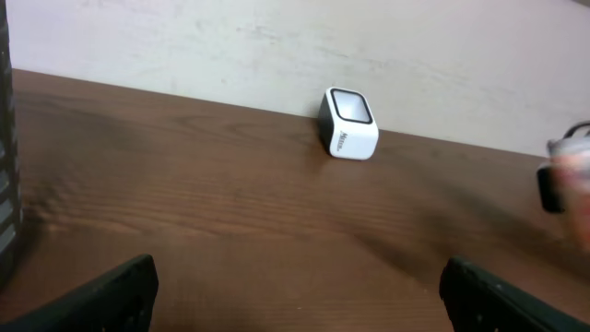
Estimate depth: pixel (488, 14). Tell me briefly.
Pixel (488, 14) lies at roughly 0.58 m from the camera.
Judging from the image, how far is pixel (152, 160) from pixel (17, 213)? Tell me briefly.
Pixel (17, 213) lies at a distance from pixel (152, 160) of about 0.18 m.
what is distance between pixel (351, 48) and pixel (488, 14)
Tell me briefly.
The direct distance between pixel (351, 48) and pixel (488, 14) works out to 0.28 m.
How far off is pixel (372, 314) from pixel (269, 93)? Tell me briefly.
Going straight from pixel (269, 93) to pixel (372, 314) covers 0.43 m.
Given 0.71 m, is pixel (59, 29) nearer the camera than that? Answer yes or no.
Yes
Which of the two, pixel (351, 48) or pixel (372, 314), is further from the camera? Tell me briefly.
Given pixel (351, 48) and pixel (372, 314), the farther one from the lens is pixel (351, 48).
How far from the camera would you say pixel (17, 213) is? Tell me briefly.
Pixel (17, 213) has a depth from the camera of 0.21 m.
